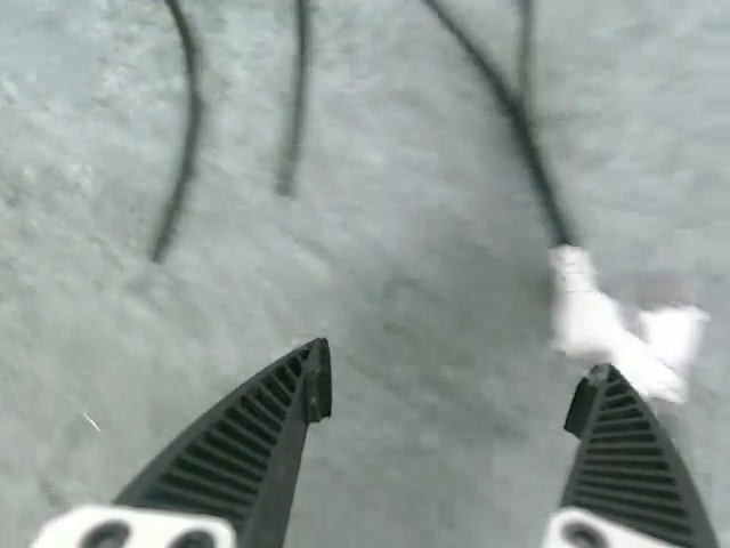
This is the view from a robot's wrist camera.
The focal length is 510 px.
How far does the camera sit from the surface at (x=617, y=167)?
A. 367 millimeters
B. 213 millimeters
B
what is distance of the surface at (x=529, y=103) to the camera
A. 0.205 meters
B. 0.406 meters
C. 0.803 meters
A
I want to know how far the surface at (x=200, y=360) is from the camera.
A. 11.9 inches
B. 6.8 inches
B
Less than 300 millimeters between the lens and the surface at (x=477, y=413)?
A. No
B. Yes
B
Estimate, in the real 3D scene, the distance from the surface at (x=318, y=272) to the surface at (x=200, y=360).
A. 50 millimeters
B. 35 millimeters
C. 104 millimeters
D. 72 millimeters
A
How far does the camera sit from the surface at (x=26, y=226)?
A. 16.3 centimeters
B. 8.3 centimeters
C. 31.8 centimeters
A
